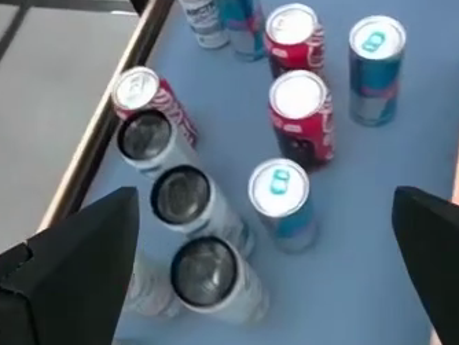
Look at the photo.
1. If a scanner bar swept this photo starting at its right side, which would it pass over later, the blue-topped can at (279, 197) or the silver cans at (182, 201)?
The silver cans
2. Placing cropped thumbnails of the silver cans at (182, 201) and the blue-topped can at (279, 197) side by side in their original left-to-right order, which would be at the right end, the silver cans at (182, 201) or the blue-topped can at (279, 197)?
The blue-topped can
